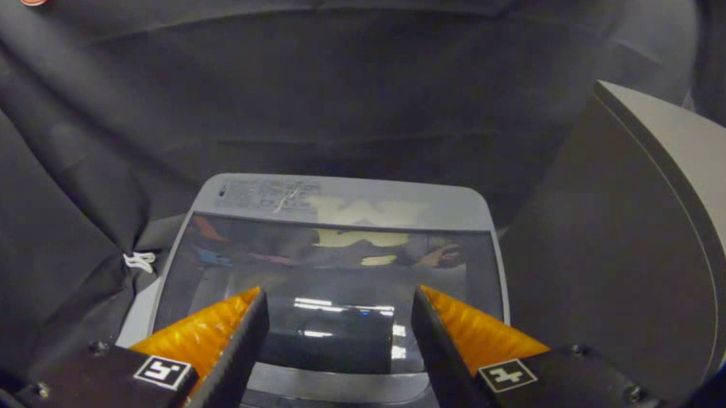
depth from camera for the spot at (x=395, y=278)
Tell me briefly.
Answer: Around 273 mm.
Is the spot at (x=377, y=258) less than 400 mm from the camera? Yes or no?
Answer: yes
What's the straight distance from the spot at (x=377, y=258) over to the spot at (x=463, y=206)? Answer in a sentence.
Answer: My estimate is 104 mm.
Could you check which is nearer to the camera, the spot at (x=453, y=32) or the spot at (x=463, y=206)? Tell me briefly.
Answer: Closer: the spot at (x=463, y=206)
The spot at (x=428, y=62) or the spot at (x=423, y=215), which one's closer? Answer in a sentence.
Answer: The spot at (x=423, y=215) is the nearer one.
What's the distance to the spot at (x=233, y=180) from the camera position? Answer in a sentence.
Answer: The depth is 313 mm.
